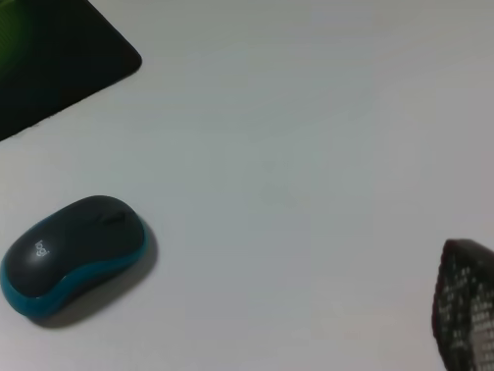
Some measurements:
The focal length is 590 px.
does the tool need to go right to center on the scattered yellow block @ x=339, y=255 Not found.
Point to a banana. Not visible.
